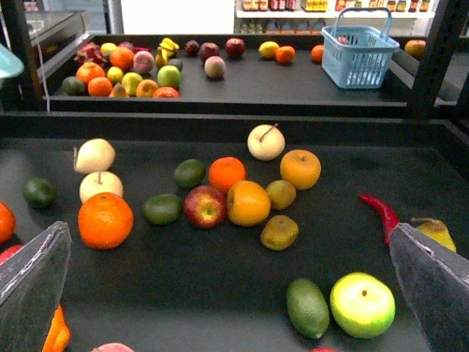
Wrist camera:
Question: If a scanner moves across this frame left to right, which of the rounder yellow fruit seen at (249,204) or the red chili seen at (387,213) gets scanned earlier?
Answer: the rounder yellow fruit

Question: Which half of the photo should I crop off to keep the pale blue slatted basket seen at (358,51), right or left?
Answer: left

Question: Which of the two gets the larger horizontal pixel coordinate, the red chili seen at (387,213) or the lemon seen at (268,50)?
Answer: the red chili

Question: Which vertical line of a 3x3 composition grid lies closer to the pale blue slatted basket seen at (358,51): right or left?
Answer: right

